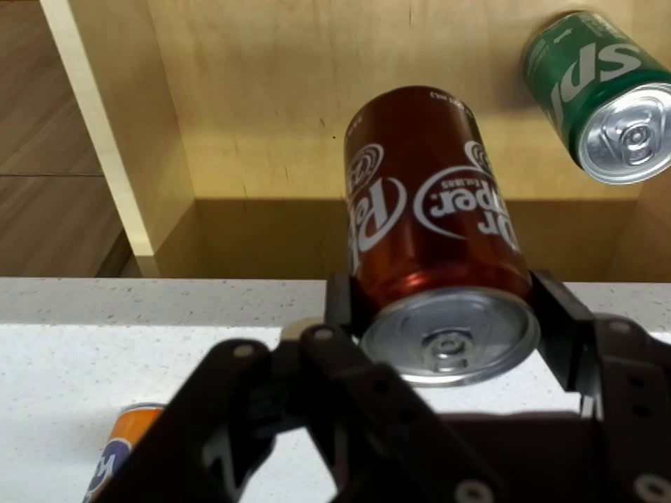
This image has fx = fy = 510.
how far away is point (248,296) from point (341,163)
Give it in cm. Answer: 13.9 cm
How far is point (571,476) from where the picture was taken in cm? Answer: 8.1 cm
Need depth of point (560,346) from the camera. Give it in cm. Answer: 13.8 cm
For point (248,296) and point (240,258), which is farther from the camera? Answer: point (240,258)
